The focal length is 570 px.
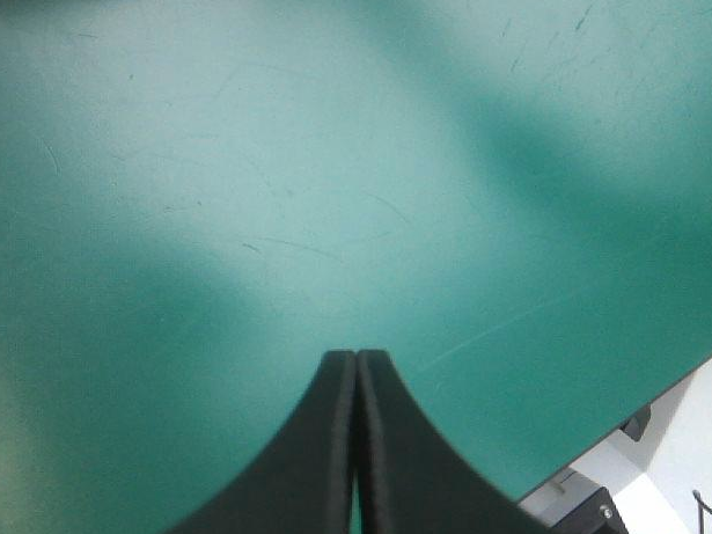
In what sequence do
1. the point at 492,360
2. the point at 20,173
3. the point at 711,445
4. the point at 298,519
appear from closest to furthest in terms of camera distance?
the point at 298,519
the point at 20,173
the point at 492,360
the point at 711,445

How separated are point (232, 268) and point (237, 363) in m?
0.047

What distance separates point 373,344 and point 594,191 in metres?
0.165

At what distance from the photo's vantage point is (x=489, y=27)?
1.052 ft

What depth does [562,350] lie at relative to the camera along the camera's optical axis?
34.0 cm

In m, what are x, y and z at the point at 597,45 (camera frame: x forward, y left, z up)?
(0.343, -0.146, 0.134)

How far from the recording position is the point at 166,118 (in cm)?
26.9

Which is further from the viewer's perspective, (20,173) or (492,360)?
(492,360)

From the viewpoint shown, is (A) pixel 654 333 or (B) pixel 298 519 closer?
(B) pixel 298 519

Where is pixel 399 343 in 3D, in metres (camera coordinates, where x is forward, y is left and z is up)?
(0.310, -0.024, -0.041)

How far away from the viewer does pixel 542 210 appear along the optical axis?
33.5 centimetres

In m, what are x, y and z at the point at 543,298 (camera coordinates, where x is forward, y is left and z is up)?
(0.336, -0.109, -0.018)

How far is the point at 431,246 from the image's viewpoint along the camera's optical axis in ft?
1.030

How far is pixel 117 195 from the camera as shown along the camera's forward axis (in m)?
0.264

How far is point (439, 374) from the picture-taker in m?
0.317

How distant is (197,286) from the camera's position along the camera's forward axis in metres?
0.277

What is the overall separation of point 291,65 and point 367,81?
0.136 ft

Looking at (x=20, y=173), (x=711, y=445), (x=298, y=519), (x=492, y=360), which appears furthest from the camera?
(x=711, y=445)

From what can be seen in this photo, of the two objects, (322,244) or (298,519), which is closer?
(298,519)

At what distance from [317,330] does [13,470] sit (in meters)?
0.147

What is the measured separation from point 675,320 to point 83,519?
347 mm

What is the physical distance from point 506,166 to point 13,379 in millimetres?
269

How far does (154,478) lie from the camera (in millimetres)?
274
